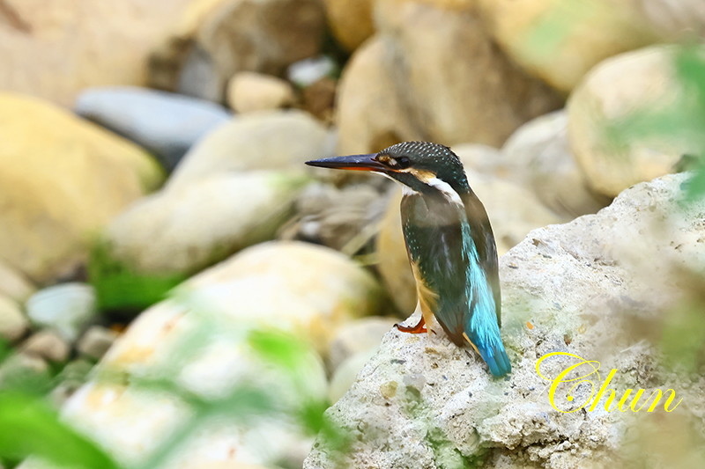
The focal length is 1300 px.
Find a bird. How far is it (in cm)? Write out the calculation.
Pixel: (443, 244)
Opposite edges: (399, 143), (501, 376)
Apparent span = sqrt((501 - 399)**2 + (376 - 143)**2) = 254 px
Real span ~ 12.5 cm
Depth = focal length * real span / apparent span = 1300 * 12.5 / 254 = 64.0 cm
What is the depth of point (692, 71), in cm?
35.8
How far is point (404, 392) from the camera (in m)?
0.643
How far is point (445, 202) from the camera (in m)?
0.636
